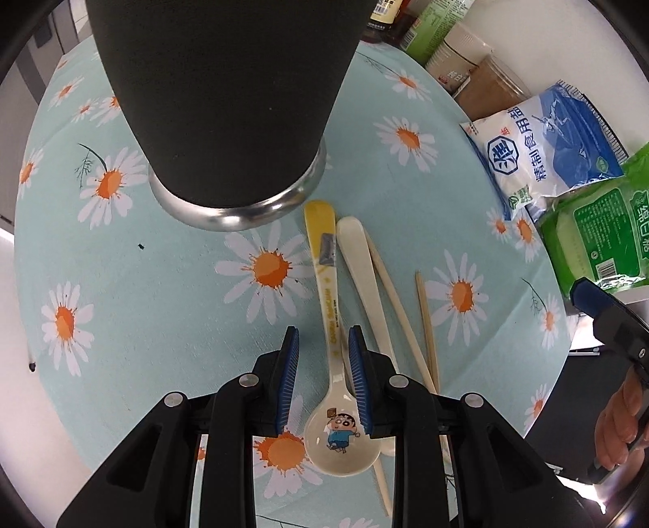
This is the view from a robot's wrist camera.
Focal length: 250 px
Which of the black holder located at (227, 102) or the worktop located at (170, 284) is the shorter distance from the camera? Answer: black holder
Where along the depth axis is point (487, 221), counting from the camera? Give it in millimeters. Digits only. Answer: 186
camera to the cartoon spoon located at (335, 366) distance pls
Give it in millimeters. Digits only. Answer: 127
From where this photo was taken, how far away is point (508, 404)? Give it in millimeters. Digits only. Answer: 157
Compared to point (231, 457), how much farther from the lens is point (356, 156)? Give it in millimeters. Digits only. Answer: 116
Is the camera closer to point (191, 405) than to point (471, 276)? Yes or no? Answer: yes
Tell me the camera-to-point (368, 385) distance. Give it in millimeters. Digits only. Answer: 80
